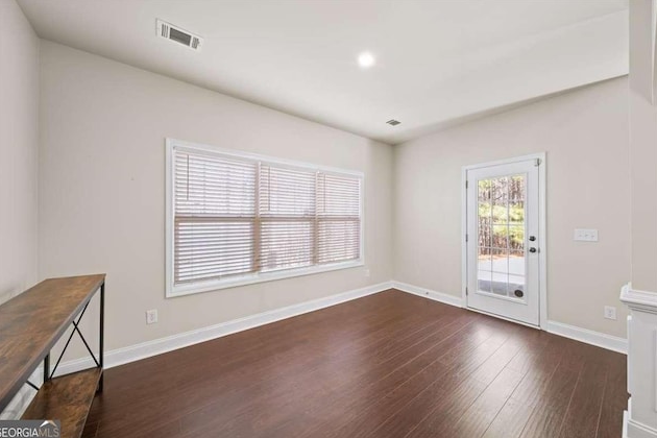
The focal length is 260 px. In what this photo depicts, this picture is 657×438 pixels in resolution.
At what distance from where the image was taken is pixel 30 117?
201 centimetres

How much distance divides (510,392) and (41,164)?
4168 millimetres

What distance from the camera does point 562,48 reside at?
7.39ft

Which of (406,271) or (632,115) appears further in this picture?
(406,271)

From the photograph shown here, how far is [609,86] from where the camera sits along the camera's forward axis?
2778 millimetres

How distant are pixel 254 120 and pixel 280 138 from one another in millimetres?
389

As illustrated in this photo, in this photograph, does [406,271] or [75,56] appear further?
[406,271]

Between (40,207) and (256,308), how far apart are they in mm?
2216

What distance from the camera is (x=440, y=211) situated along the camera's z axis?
4.38m

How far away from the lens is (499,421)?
5.85 feet

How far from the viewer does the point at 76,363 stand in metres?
2.26

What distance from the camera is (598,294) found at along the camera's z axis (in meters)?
2.85

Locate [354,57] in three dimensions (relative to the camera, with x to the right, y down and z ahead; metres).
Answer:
(0.23, -1.46, 2.39)

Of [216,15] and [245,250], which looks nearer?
[216,15]

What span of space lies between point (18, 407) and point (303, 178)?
10.6 ft

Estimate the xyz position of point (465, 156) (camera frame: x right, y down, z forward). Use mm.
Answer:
(2083, -945, 4035)

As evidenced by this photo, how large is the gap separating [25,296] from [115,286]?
873mm

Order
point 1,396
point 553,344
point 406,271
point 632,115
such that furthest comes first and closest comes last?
point 406,271, point 553,344, point 632,115, point 1,396

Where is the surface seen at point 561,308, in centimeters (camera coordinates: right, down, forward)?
(271, 104, 309)

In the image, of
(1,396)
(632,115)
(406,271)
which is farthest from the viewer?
(406,271)

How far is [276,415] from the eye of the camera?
1.84m

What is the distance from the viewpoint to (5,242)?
66.0 inches

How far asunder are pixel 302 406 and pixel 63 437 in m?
1.33
